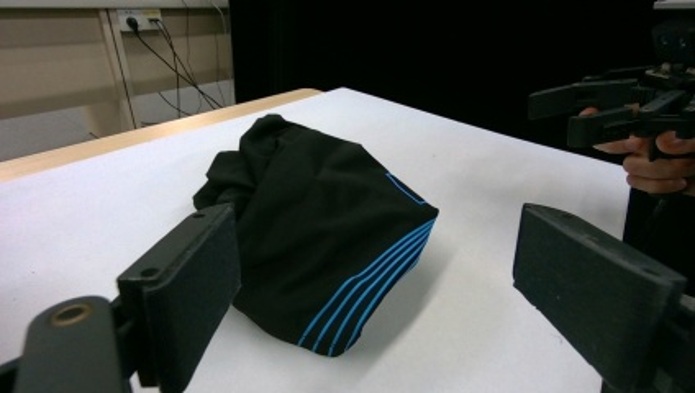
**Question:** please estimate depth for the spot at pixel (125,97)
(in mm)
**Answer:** Maybe 1547 mm.

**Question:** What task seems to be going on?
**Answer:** A gripper seems to be about to handle or fold a crumpled piece of black fabric.

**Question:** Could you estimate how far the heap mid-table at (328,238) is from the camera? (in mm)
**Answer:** About 224 mm.

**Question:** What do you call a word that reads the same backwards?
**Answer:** A palindrome

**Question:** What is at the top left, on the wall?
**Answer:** A power outlet with plugs and cables

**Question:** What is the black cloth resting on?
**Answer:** The black cloth is resting on a white tabletop.

